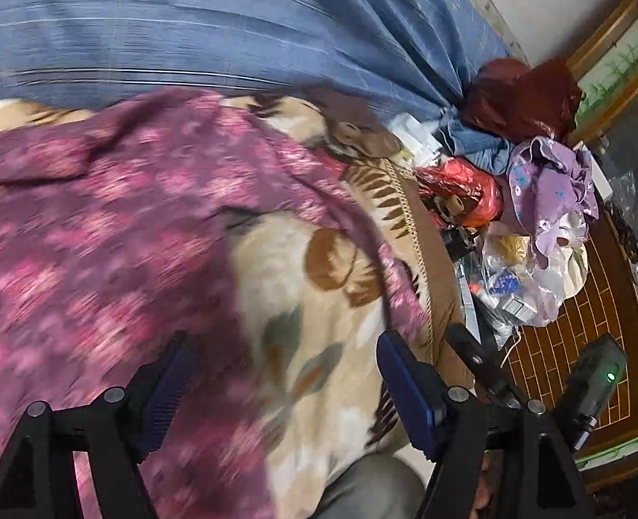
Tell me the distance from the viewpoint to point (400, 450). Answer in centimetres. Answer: About 30.0 centimetres
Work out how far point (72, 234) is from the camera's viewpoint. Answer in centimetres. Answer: About 19.0 centimetres
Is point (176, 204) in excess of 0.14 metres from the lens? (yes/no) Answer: Yes
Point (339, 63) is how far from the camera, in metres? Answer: About 0.400 metres
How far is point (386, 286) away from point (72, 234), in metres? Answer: About 0.327 metres
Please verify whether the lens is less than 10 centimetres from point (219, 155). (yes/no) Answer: No
